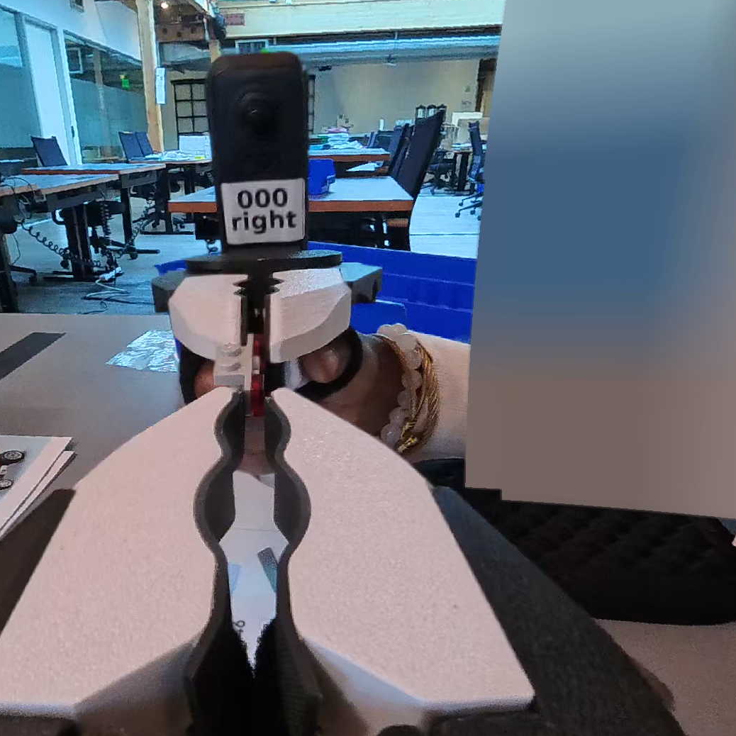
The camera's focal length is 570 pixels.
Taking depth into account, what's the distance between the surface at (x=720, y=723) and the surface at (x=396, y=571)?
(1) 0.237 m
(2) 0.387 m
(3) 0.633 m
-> (1) 0.237 m
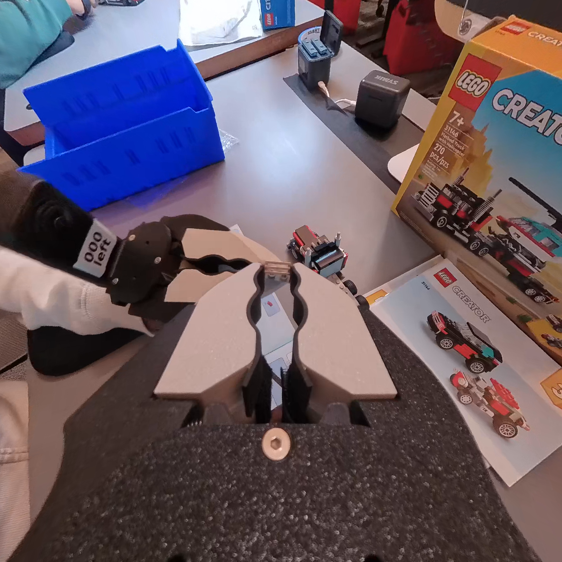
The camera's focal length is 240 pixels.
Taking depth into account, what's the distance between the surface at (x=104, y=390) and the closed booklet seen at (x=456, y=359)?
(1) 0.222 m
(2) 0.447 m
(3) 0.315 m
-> (3) 0.315 m
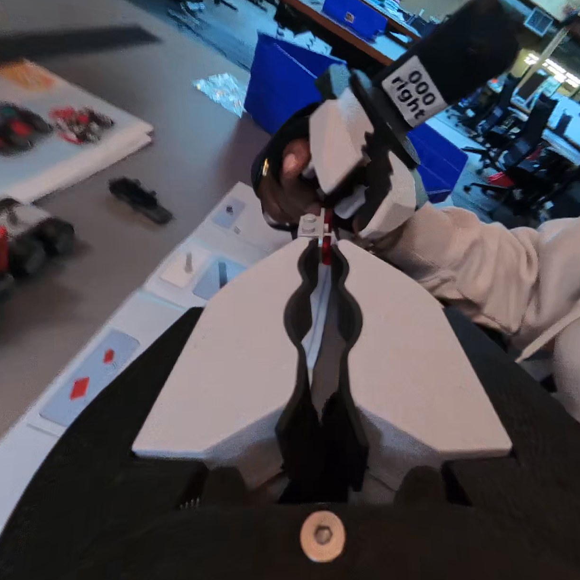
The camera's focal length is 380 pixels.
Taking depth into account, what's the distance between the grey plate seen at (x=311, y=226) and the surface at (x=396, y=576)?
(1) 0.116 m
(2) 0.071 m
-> (1) 0.116 m
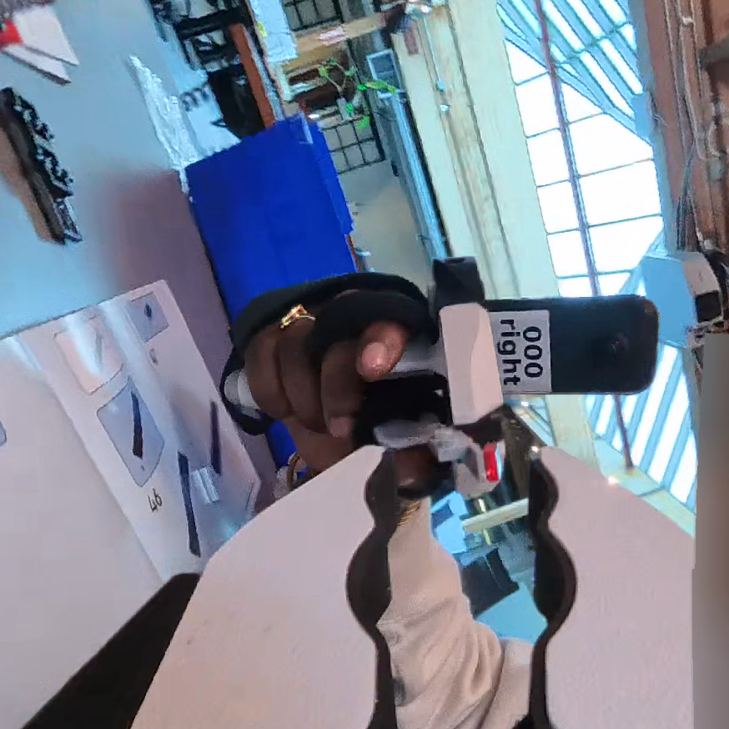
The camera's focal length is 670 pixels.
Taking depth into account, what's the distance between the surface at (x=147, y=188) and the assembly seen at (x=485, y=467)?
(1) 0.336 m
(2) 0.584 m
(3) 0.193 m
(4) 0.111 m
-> (1) 0.336 m
